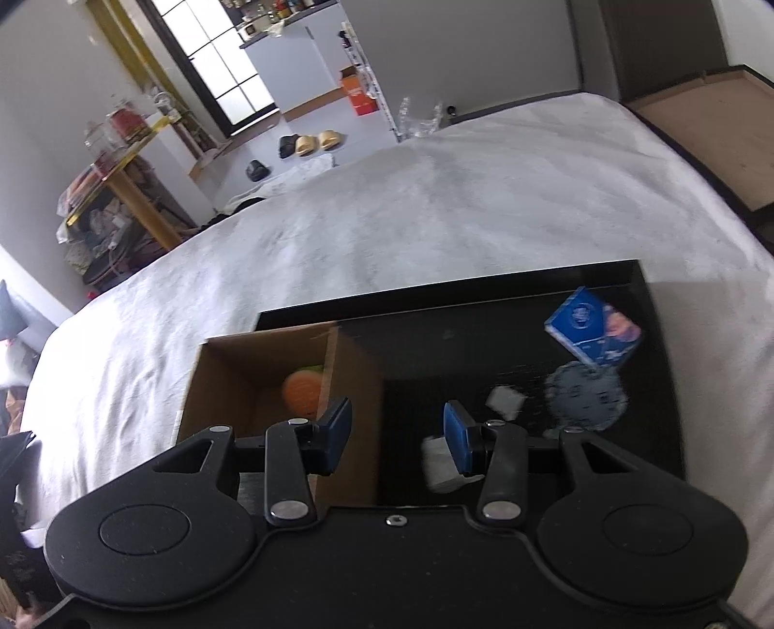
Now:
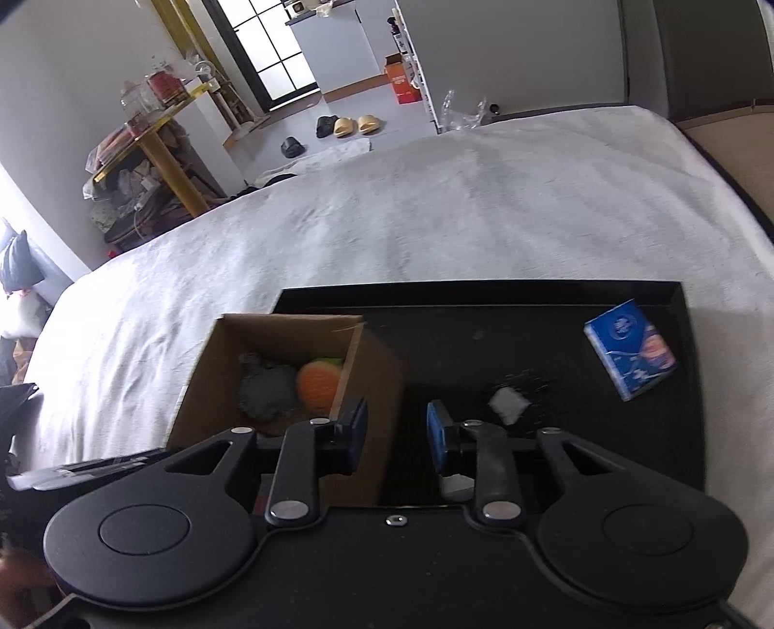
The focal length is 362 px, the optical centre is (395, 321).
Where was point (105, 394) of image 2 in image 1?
[102, 433]
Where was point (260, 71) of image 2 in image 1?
[218, 97]
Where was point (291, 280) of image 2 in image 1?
[267, 303]
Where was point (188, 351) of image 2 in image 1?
[177, 382]
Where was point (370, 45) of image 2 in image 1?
[324, 60]
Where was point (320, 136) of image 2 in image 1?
[283, 156]
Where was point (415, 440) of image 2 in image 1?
[399, 439]
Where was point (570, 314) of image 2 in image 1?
[533, 304]
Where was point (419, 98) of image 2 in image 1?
[376, 108]
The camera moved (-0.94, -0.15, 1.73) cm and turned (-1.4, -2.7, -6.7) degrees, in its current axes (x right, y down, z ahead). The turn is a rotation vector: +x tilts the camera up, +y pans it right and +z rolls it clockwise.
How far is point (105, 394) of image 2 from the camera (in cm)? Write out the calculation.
Same point in image 1: (102, 433)
Lens distortion: too large to triangulate
Depth by eye ≈ 45.8 cm
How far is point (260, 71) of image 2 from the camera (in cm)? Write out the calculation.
Same point in image 1: (218, 97)
Lens distortion: too large to triangulate
Depth by eye ≈ 232.6 cm
